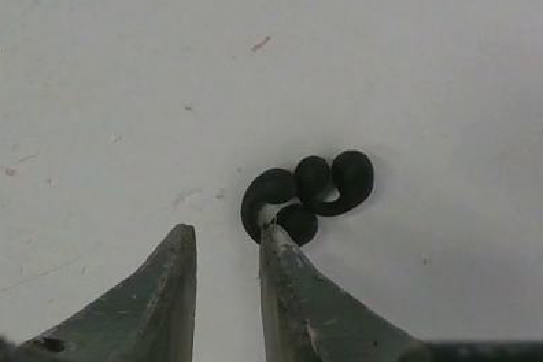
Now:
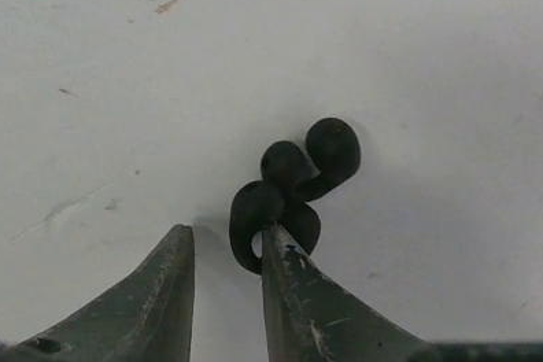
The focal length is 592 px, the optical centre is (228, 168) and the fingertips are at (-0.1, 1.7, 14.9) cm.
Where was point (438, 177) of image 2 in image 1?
[468, 183]
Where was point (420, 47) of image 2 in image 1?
[449, 74]
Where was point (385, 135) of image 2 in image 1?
[422, 145]
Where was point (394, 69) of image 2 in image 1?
[429, 93]
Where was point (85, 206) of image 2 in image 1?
[201, 195]
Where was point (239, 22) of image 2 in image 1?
[310, 56]
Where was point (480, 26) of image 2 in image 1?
[499, 57]
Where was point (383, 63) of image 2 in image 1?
[420, 88]
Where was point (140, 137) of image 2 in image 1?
[240, 143]
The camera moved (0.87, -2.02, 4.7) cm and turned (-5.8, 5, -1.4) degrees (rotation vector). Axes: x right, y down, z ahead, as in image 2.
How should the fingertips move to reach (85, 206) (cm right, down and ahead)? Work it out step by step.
In image 1: (201, 195)
Lens distortion: small
Corrected for the turn = (201, 195) rotated by (5.8, -5, 1.4) degrees = (149, 134)
Disparity in y = 134 − 206 = -72 px
Pixels from centre = 134 − 168 = -34 px
Depth = (focal length × move down − pixels from centre × move ahead) / disparity = (592 × (-2.02) − (-34) × 4.7) / (-72) = (-1195.84 − (-159.8)) / (-72) = -1036.04 / (-72) = 14.4 cm
Right of the camera = (x − centre x) × depth / focal length = (85 − 228) × 14.4 / 592 = -3.5 cm
Down from the camera = (y − centre y) × depth / focal length = (206 − 168) × 14.4 / 592 = 0.9 cm
Offset = (right, down, depth) − fingertips = (-3.5, 0.9, 14.4) − (-0.1, 1.7, 14.9) = (-3.4, -0.8, -0.5) cm
Between the fingers? maybe
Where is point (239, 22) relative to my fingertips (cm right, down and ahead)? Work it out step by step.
In image 1: (310, 56)
Lens distortion: small
Corrected for the turn = (310, 56) rotated by (5.8, -5, 1.4) degrees = (263, -5)
Disparity in y = -5 − 22 = -27 px
Pixels from centre = -5 − 168 = -173 px
Depth = (focal length × move down − pixels from centre × move ahead) / disparity = (592 × (-2.02) − (-173) × 4.7) / (-27) = (-1195.84 − (-813.1)) / (-27) = -382.74 / (-27) = 14.2 cm
Right of the camera = (x − centre x) × depth / focal length = (239 − 228) × 14.2 / 592 = 0.3 cm
Down from the camera = (y − centre y) × depth / focal length = (22 − 168) × 14.2 / 592 = -3.5 cm
Offset = (right, down, depth) − fingertips = (0.3, -3.5, 14.2) − (-0.1, 1.7, 14.9) = (0.4, -5.2, -0.7) cm
Between the fingers? no
